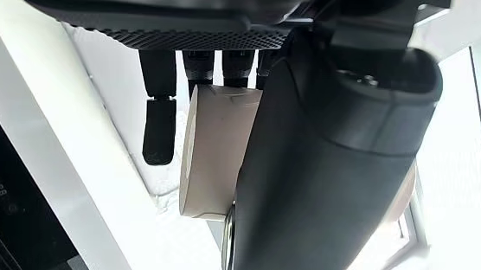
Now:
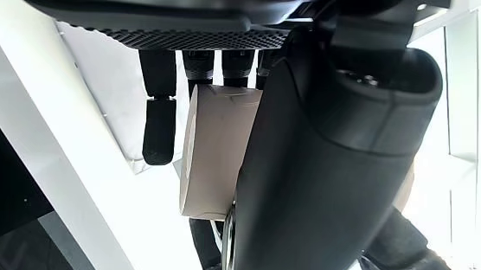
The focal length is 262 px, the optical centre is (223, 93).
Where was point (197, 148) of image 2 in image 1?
on the gripper
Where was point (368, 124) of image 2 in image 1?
on the gripper
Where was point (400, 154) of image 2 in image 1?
on the gripper
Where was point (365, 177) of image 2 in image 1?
on the gripper
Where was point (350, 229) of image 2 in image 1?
on the gripper
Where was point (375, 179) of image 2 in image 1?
on the gripper
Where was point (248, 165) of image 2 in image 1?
on the gripper
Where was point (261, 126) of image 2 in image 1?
on the gripper
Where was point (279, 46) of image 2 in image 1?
on the gripper
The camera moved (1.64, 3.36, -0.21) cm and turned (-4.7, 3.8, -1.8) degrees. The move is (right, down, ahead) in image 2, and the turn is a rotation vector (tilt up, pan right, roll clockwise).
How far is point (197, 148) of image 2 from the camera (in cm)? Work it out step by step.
In image 1: it moves with the camera, so can't triangulate
Estimated depth ≈ 11.4 cm
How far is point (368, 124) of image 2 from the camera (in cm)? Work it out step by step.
In image 1: it moves with the camera, so can't triangulate
Estimated depth ≈ 5.6 cm
